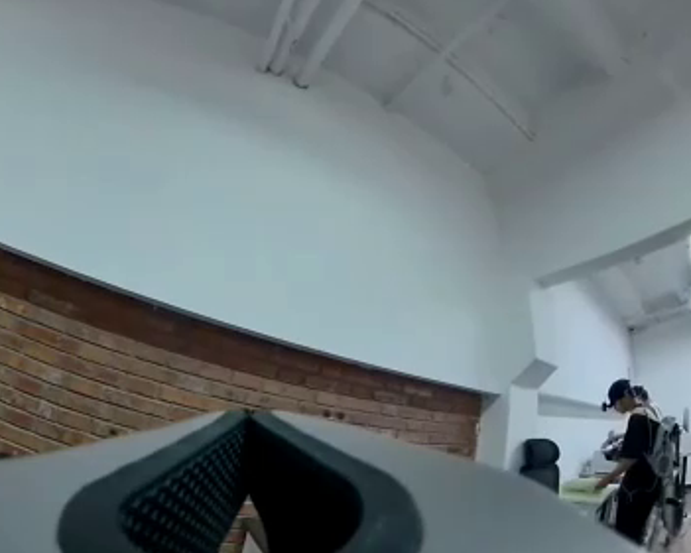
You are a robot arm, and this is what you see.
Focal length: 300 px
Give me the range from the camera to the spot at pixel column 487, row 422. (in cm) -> 170.3 centimeters
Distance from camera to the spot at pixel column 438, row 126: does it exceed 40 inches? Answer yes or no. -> Yes
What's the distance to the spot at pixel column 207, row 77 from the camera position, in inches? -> 44.2 inches
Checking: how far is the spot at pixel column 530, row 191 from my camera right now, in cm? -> 206.5 centimeters
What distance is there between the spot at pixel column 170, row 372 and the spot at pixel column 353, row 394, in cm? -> 76.5 centimeters
